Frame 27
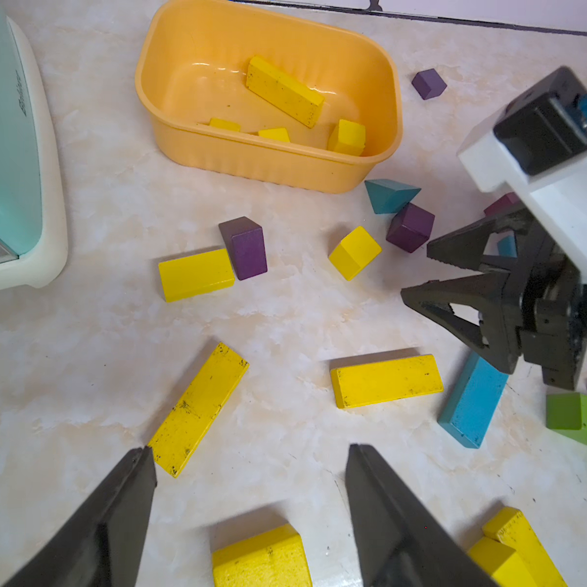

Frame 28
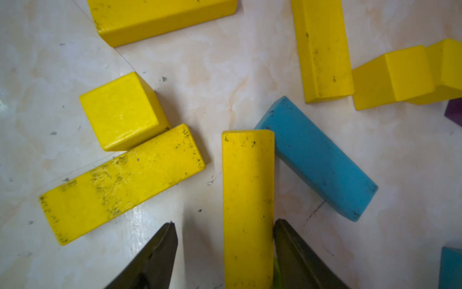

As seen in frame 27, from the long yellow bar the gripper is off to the right.
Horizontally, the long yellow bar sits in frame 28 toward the right.
